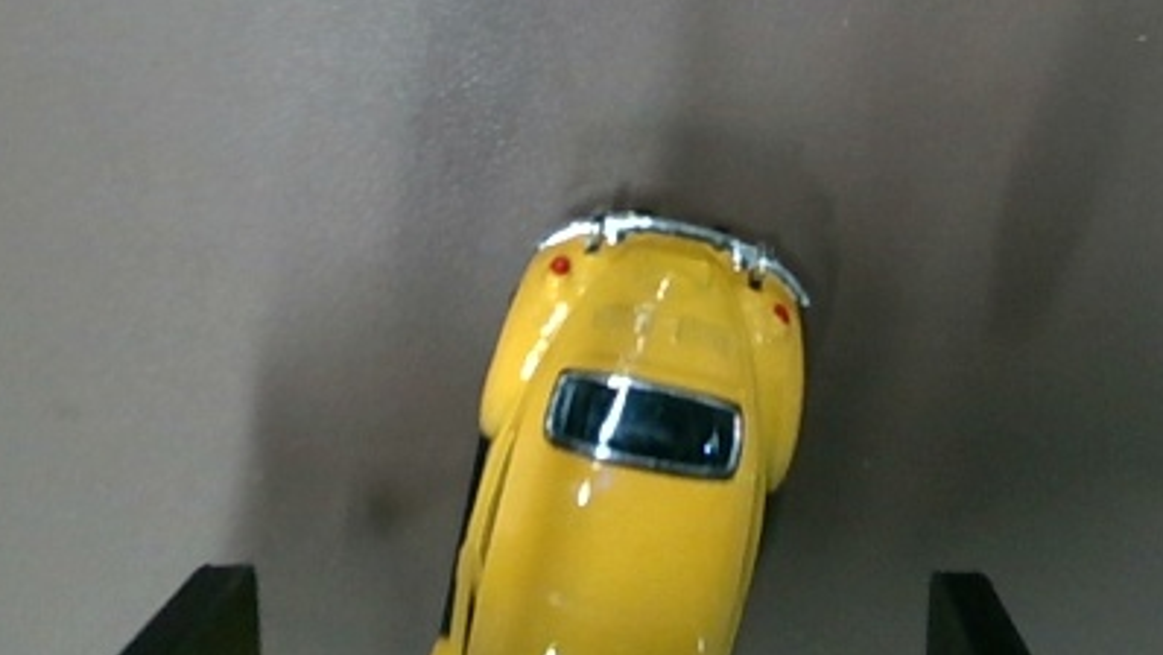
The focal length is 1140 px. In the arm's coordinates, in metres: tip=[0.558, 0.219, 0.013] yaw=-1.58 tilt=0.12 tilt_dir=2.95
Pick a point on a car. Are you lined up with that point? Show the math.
Car: at (618, 551)
Where the gripper would land: (598, 593)
Offset right in the picture ≈ 0.005 m
Offset up in the picture ≈ 0.019 m
Picture right, in the arm's axes = (cos(yaw), sin(yaw)) = (cos(-1.58), sin(-1.58)) = (-0.009, -1.000)
Picture up, in the arm's axes = (-sin(yaw), cos(yaw)) = (1.000, -0.009)
Move = offset right · picture right + offset up · picture up = 0.005 · (-0.009, -1.000) + 0.019 · (1.000, -0.009) = (0.019, -0.005) m
Target = tip + move = (0.558, 0.219) + (0.019, -0.005) = (0.577, 0.214) m
Distance to move = √(0.019² + (-0.005)²) = 0.01965 m
Lined up (within 0.02 m)? 0.01965 < 0.02, so yes
